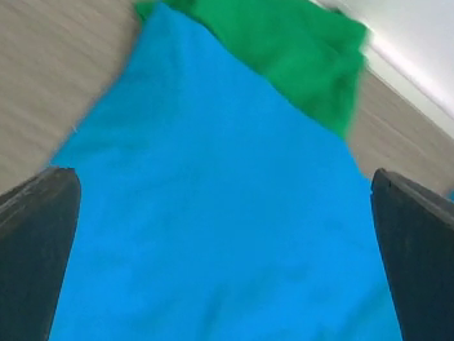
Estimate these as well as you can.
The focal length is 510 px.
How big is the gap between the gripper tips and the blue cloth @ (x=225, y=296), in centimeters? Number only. 30.8
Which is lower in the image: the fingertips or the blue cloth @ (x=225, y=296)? the blue cloth @ (x=225, y=296)
